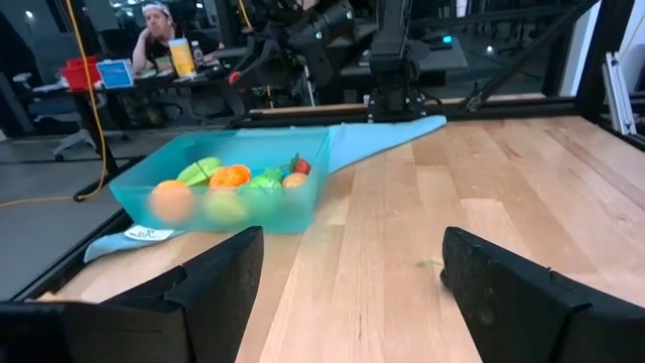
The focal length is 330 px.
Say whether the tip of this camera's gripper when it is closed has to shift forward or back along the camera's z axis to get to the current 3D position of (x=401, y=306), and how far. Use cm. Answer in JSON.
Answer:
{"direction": "forward", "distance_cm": 16.6}

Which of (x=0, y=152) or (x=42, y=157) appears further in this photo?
(x=0, y=152)

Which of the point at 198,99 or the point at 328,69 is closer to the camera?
the point at 328,69

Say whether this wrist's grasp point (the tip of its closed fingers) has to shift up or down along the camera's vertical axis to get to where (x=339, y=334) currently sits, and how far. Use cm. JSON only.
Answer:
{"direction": "down", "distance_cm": 9.9}

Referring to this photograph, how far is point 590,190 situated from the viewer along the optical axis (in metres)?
0.398

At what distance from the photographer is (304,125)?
725mm

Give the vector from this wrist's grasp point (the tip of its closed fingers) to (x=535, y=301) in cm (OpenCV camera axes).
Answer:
(3.3, 0.5, -4.4)

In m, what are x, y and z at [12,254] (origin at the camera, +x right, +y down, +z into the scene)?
(-1.775, 0.396, 1.835)

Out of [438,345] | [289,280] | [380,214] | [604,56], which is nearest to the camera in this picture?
[438,345]

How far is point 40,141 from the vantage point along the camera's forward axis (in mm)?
3733

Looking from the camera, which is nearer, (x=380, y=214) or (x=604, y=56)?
(x=380, y=214)

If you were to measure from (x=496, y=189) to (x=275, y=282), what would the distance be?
0.998 feet

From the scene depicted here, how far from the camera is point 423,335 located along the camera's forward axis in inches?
9.79

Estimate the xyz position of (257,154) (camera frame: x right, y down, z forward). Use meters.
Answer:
(-0.112, -0.049, 0.538)

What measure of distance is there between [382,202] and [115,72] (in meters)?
2.136

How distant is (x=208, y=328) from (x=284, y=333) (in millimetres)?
215

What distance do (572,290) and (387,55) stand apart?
0.613 meters

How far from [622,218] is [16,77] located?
15.115 feet

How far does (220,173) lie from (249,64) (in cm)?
15.5

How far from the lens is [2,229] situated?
210.8 centimetres

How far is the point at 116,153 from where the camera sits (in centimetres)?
317.7

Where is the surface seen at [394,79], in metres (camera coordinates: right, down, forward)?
(0.139, -0.212, 0.653)

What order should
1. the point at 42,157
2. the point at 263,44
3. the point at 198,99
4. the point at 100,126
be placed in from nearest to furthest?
1. the point at 263,44
2. the point at 100,126
3. the point at 198,99
4. the point at 42,157

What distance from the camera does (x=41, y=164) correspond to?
3.148 meters

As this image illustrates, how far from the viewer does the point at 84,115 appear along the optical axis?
249.5 cm

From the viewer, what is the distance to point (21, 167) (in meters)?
3.121

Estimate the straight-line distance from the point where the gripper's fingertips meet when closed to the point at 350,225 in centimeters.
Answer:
27.8
